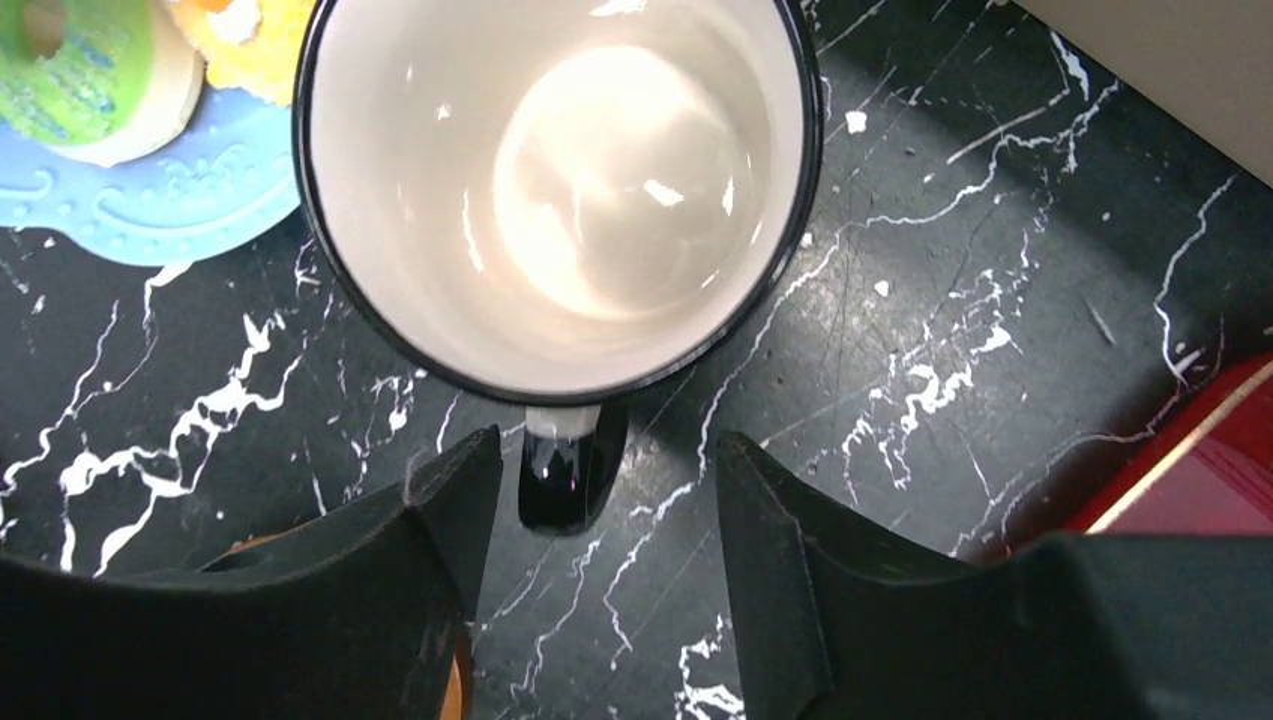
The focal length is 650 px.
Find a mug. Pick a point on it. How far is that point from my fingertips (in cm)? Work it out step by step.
Where the fingertips would meet: at (603, 443), depth ≈ 14.9 cm
Mug: at (559, 149), depth ≈ 13.2 cm
Forward = object depth - fingertip depth = 13.2 - 14.9 = -1.7 cm
Right of the fingertips ≈ -0.8 cm
Down from the fingertips ≈ -6.2 cm
Distance = sqrt(forward^2 + right^2 + down^2) = sqrt((-1.7)^2 + (-0.8)^2 + (-6.2)^2) = 6.5 cm
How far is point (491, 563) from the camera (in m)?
0.226
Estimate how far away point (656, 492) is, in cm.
21.4
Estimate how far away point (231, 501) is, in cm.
23.6
